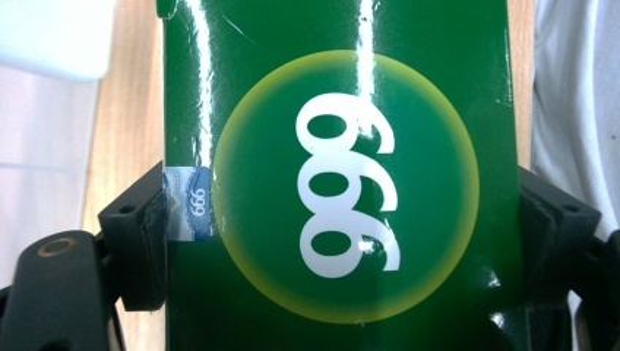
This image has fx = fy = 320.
**Find the green carton and give the pixel. Answer in JSON.**
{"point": [344, 146]}

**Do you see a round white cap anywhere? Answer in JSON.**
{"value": false}

